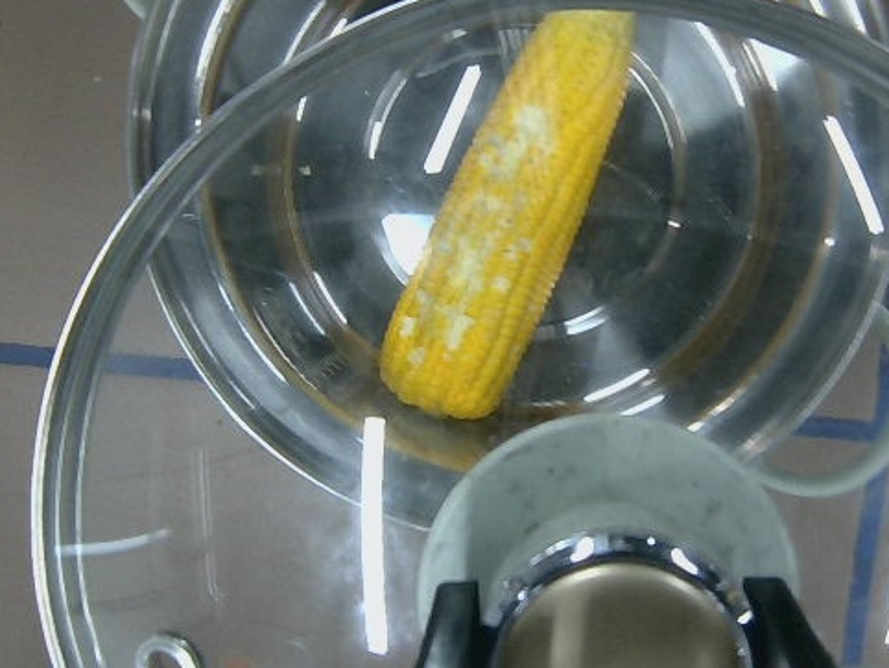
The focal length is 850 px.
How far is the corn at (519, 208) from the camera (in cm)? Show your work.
Real size ~ 4.7 cm
Edges: (454, 179), (574, 233)
Apparent size = sqrt((574 - 454)**2 + (233 - 179)**2) = 132 px
Distance = focal length * real size / apparent size = 850 * 4.7 / 132 = 30.3 cm
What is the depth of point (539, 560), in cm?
13.8
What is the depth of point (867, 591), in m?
0.41
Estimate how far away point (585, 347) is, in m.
0.36
